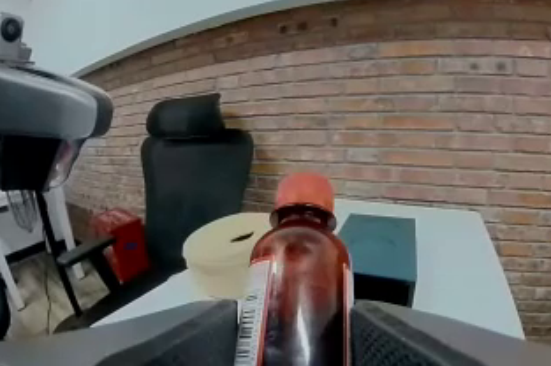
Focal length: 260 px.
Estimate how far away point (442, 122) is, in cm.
78.5
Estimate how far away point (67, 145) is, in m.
0.145
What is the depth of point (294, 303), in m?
0.104
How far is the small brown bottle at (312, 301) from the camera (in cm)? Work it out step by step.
Real span ≈ 4.6 cm
Endpoints: (245, 295), (351, 306)
Apparent span = √((351 - 245)² + (306 - 295)²) = 107 px
Depth = focal length · real span / apparent span = 260 · 4.6 / 107 = 11.2 cm
